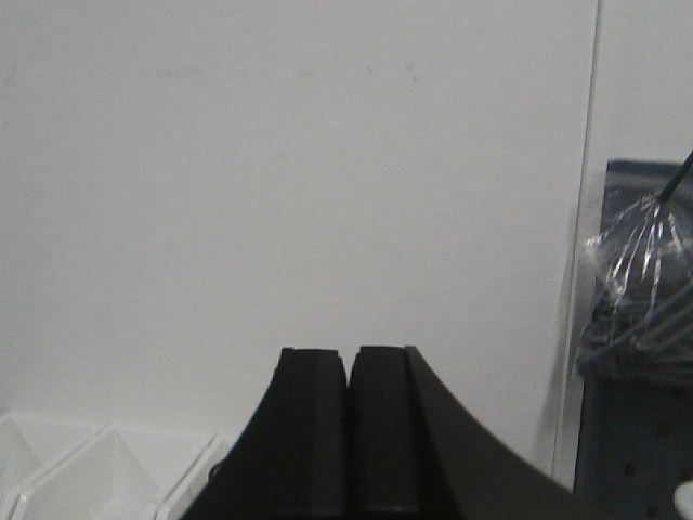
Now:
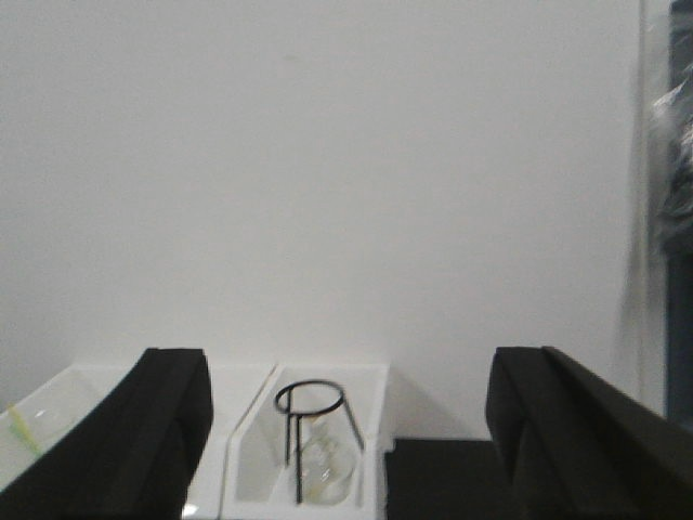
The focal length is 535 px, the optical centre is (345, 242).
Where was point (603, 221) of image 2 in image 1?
[534, 336]
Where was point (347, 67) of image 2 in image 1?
[331, 166]
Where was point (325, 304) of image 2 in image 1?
hidden
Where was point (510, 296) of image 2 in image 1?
hidden
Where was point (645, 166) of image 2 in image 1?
[574, 294]
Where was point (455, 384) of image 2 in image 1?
hidden
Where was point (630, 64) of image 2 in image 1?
[569, 206]
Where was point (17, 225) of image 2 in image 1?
out of view
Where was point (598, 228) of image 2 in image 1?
[529, 341]
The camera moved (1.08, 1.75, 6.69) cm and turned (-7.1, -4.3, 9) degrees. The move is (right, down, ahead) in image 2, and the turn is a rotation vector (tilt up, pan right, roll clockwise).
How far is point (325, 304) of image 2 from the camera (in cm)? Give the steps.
In image 1: hidden, so can't triangulate
Estimated depth ≈ 73.1 cm
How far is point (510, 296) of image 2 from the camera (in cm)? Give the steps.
In image 1: hidden, so can't triangulate
Estimated depth ≈ 68.8 cm
